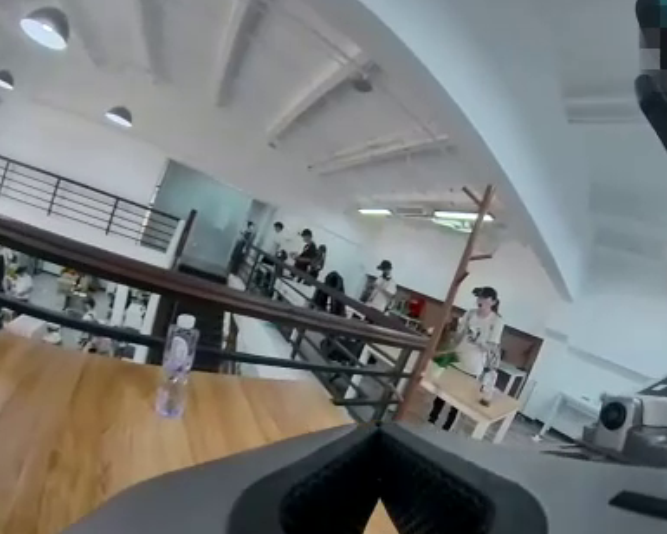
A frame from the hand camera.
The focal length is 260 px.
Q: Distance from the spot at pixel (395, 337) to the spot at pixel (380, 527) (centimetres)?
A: 93.8
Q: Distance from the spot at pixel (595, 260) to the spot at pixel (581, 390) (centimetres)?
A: 215.1
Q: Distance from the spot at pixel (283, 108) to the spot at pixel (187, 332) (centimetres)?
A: 533.3
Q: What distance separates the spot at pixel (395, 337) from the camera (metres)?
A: 1.275
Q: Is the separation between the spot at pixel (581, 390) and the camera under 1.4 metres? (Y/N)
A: N
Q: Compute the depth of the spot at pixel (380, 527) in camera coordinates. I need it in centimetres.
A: 38.7
